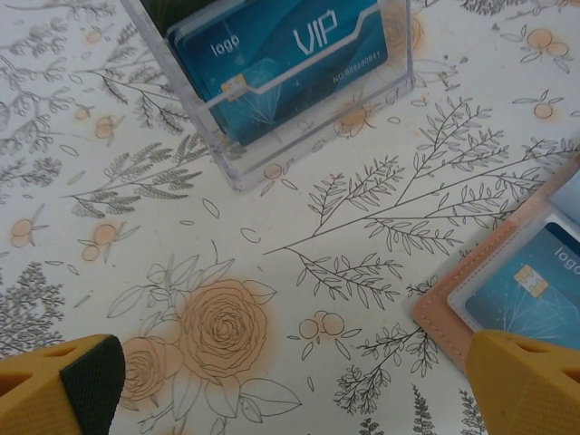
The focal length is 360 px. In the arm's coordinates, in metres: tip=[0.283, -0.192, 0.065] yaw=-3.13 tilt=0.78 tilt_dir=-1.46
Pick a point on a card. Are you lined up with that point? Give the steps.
Card: pixel (530, 298)
Spot straight below the gripper: (309, 346)
Gap right in the image ~ 0.088 m
Gap up in the image ~ 0.016 m
Image right, in the arm's axes = (cos(yaw), sin(yaw)) = (cos(-3.13), sin(-3.13)) = (-1.000, -0.012)
Image up, in the arm's axes = (-sin(yaw), cos(yaw)) = (0.012, -1.000)
Move = gap right * image right + gap up * image up = 0.088 * (-1.000, -0.012) + 0.016 * (0.012, -1.000) = (-0.088, -0.017) m
New position = tip + move = (0.283, -0.192) + (-0.088, -0.017) = (0.195, -0.209) m
Length of the move = sqrt((-0.088)**2 + (-0.017)**2) = 0.090 m
Lined up (within 0.02 m)? 0.090 >= 0.02, so no
